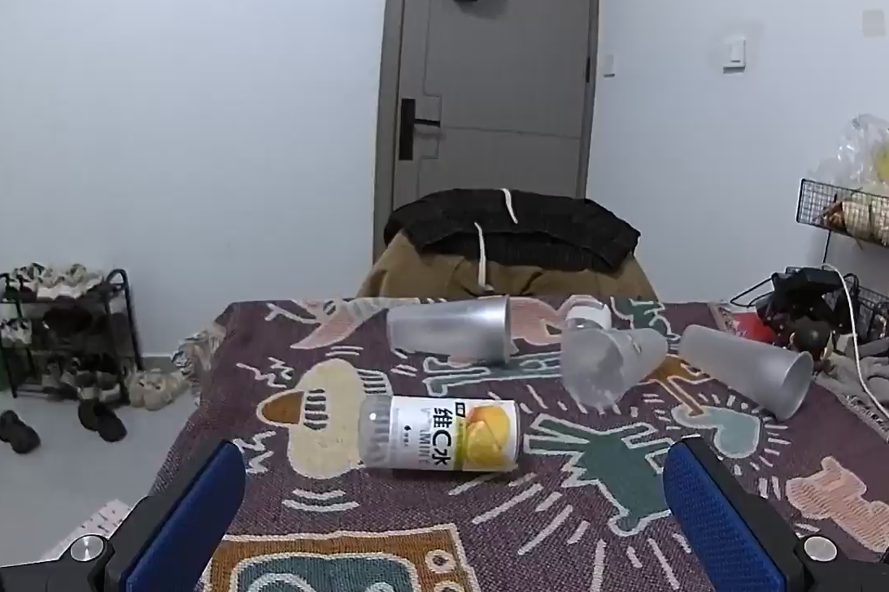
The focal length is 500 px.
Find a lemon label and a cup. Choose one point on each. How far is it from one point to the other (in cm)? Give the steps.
Lemon label: pixel (435, 434), depth ≈ 38.8 cm
Cup: pixel (773, 376), depth ≈ 48.7 cm
Offset across the image ≈ 38.6 cm
Depth offset = 48.7 − 38.8 = 9.9 cm
Total distance = √(offset across the image² + depth offset²) = √(38.6² + 9.9²) = 39.8 cm
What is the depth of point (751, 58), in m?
1.085
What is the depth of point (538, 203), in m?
1.001
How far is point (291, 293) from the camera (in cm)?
193.9
